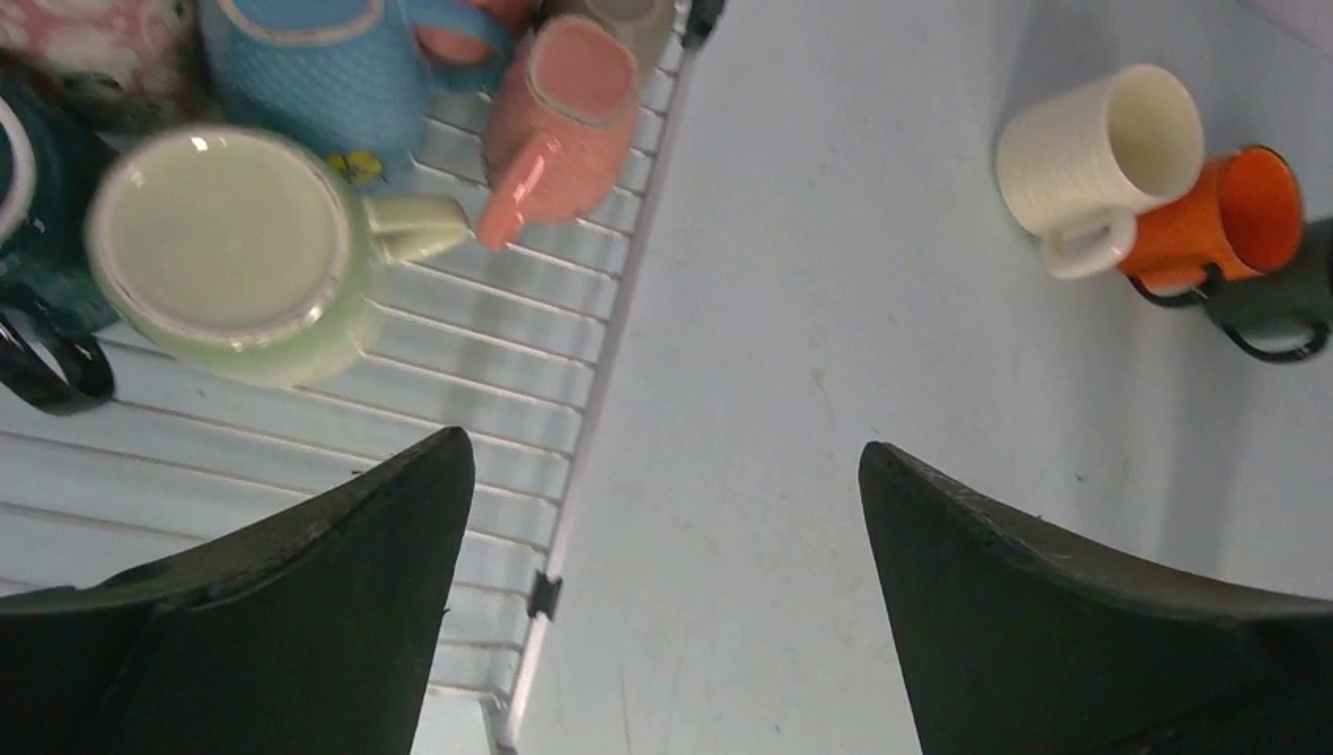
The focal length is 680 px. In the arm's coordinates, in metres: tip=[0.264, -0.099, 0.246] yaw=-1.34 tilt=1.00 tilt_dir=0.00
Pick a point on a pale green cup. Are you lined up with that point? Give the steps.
Pale green cup: pixel (242, 247)
Spot straight below the gripper: (523, 445)
Error right in the image ≈ -0.108 m
Error up in the image ≈ 0.068 m
Image right, in the arm's axes = (cos(yaw), sin(yaw)) = (cos(-1.34), sin(-1.34)) = (0.229, -0.973)
Image up, in the arm's axes = (-sin(yaw), cos(yaw)) = (0.973, 0.229)
Move = error right · image right + error up · image up = -0.108 · (0.229, -0.973) + 0.068 · (0.973, 0.229) = (0.041, 0.121) m
Target = tip + move = (0.264, -0.099) + (0.041, 0.121) = (0.305, 0.022) m
Length of the move = √(0.041² + 0.121²) = 0.128 m
Lined up (within 0.02 m)? 0.128 ≥ 0.02, so no
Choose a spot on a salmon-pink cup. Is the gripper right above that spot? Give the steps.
Salmon-pink cup: pixel (561, 125)
Spot straight below the gripper: (523, 445)
Error right in the image ≈ -0.003 m
Error up in the image ≈ 0.125 m
Image right, in the arm's axes = (cos(yaw), sin(yaw)) = (cos(-1.34), sin(-1.34)) = (0.229, -0.973)
Image up, in the arm's axes = (-sin(yaw), cos(yaw)) = (0.973, 0.229)
Move = error right · image right + error up · image up = -0.003 · (0.229, -0.973) + 0.125 · (0.973, 0.229) = (0.121, 0.032) m
Target = tip + move = (0.264, -0.099) + (0.121, 0.032) = (0.385, -0.067) m
Length of the move = √(0.121² + 0.032²) = 0.125 m
Lined up (within 0.02 m)? 0.125 ≥ 0.02, so no
